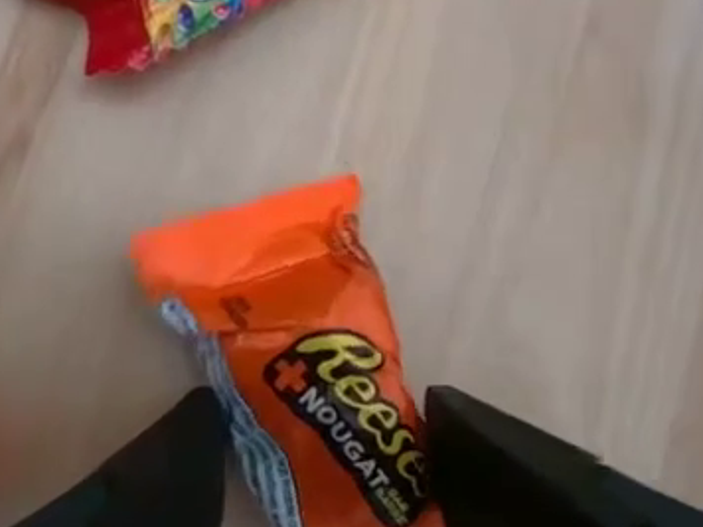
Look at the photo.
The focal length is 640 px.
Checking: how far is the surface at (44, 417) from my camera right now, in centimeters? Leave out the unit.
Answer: 8.6
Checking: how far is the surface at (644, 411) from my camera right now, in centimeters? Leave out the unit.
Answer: 13.0
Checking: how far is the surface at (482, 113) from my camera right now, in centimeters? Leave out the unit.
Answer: 12.1
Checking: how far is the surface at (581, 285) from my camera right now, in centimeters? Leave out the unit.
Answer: 12.7
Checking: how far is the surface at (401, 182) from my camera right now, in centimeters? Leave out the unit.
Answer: 11.3
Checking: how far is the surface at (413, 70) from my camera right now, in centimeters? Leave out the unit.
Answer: 11.6
